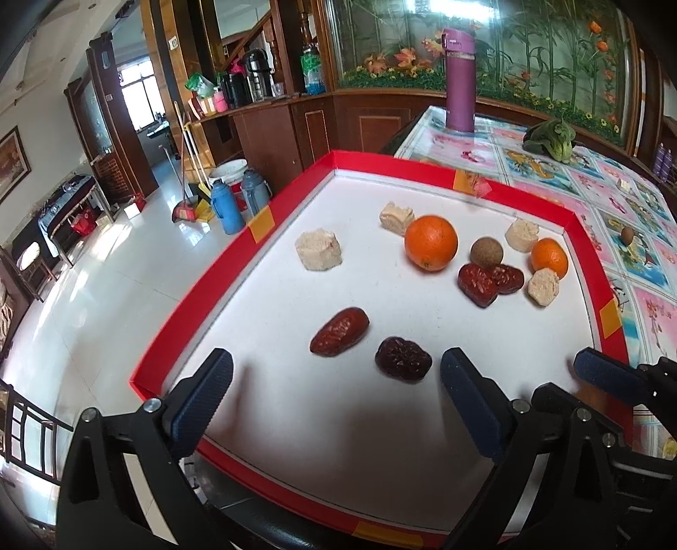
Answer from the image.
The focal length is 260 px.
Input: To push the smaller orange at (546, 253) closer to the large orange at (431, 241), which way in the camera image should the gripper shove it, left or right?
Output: left
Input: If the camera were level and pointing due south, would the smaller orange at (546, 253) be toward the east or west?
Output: west
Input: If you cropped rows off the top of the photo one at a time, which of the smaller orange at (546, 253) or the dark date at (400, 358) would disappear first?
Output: the smaller orange
